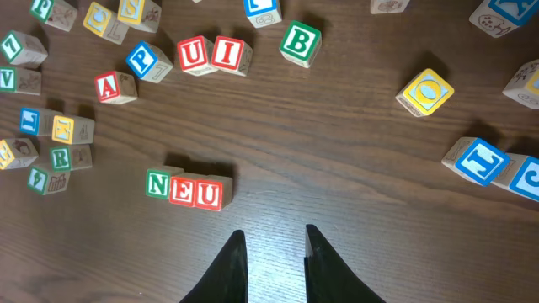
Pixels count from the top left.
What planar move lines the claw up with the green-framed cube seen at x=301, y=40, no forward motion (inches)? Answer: Right by 1.2 inches, up by 2.3 inches.
